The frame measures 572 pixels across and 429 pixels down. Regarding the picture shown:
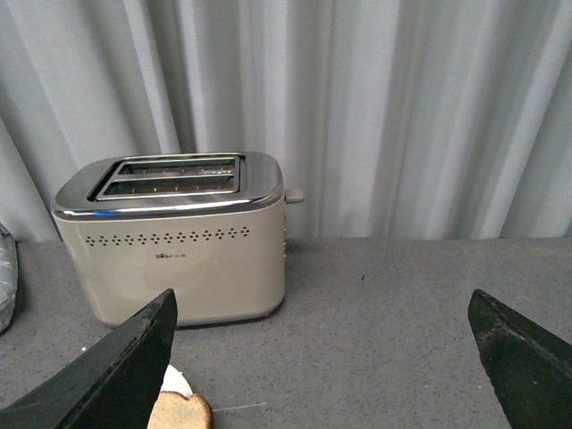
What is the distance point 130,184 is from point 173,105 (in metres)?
0.20

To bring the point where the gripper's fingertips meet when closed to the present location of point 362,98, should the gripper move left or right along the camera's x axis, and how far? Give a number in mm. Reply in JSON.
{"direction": "right", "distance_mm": 103}

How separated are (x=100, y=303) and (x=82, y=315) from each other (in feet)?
0.28

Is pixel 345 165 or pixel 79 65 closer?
pixel 79 65

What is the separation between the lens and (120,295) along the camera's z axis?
40.7 centimetres

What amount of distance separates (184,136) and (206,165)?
0.14m

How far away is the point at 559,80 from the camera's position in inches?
20.62

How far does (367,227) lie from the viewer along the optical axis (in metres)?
0.62

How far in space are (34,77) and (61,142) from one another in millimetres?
98

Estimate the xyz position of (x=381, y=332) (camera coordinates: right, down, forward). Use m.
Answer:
(0.118, 0.143, 0.443)

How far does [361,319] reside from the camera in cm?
46.4

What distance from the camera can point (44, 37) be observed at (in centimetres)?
45.7

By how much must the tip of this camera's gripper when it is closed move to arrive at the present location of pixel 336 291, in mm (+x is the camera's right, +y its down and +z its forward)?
(63, 82, 409)

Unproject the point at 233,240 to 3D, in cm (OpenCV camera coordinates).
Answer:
(-5.7, 2.4, 38.0)

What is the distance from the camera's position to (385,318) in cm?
46.4

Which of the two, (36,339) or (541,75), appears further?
(541,75)

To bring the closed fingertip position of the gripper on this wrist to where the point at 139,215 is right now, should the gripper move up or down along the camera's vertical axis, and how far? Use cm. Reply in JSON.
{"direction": "up", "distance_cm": 2.5}

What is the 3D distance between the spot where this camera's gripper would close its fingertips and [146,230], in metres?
0.30

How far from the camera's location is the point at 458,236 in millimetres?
664

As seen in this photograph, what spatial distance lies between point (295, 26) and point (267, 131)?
0.509 feet

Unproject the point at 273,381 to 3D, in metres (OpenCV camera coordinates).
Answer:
(-0.015, 0.178, 0.387)

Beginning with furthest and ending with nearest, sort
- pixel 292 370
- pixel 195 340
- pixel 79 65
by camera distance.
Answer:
pixel 79 65, pixel 195 340, pixel 292 370

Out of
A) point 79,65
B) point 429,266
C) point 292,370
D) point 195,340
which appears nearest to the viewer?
point 292,370

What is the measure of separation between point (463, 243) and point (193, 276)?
466 mm

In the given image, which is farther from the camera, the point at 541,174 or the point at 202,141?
the point at 541,174

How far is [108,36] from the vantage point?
19.28 inches

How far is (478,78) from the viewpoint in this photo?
19.61 inches
